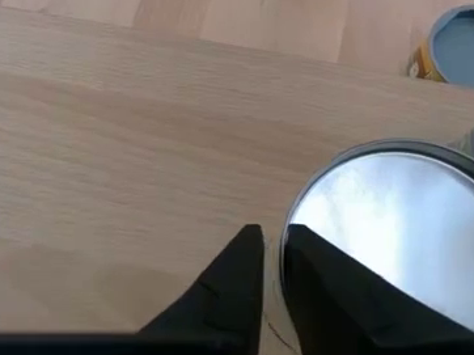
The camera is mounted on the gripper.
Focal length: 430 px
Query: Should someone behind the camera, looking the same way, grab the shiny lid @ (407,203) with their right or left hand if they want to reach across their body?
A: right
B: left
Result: B
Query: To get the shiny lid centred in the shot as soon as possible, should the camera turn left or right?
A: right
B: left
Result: A
